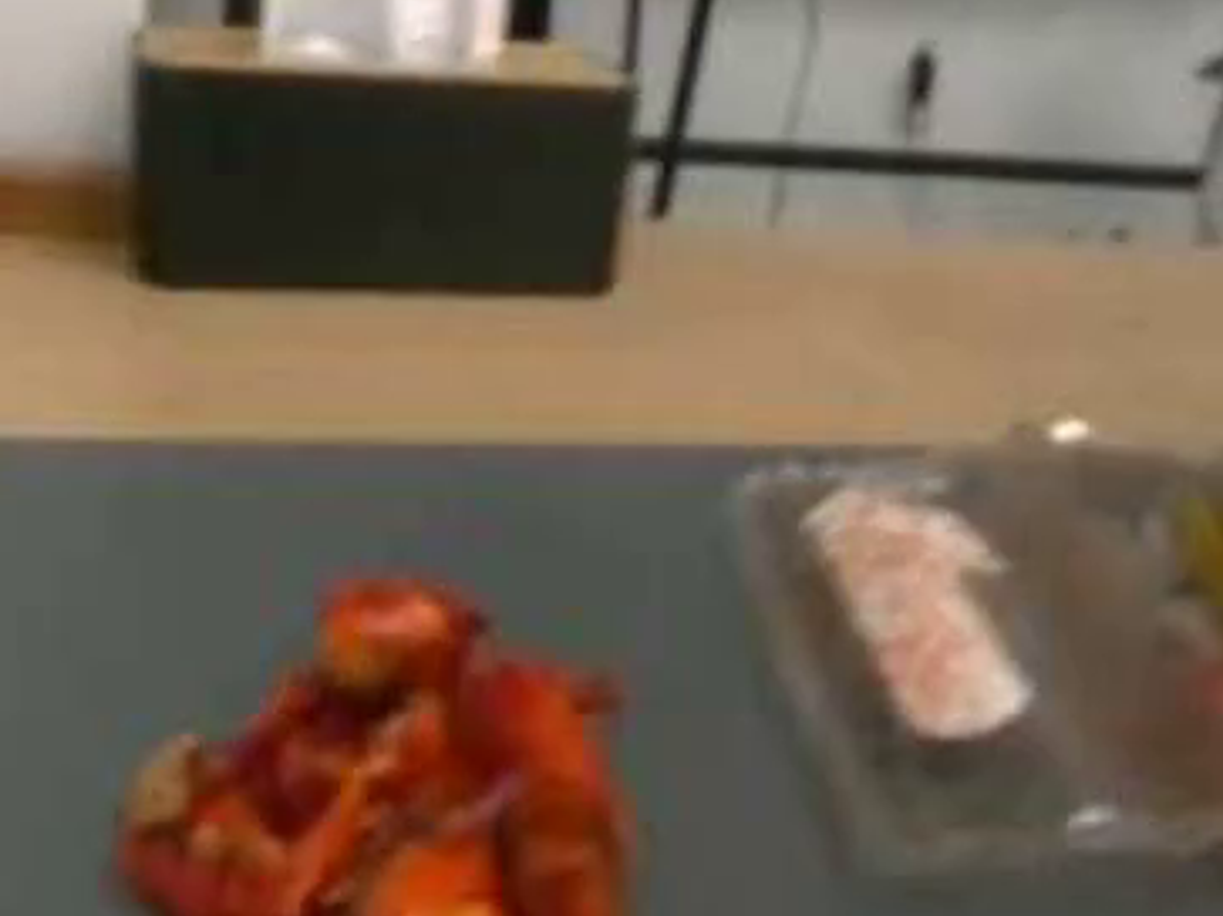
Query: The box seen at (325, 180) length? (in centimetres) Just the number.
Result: 22.5
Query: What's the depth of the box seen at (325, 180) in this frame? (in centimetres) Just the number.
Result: 73.7
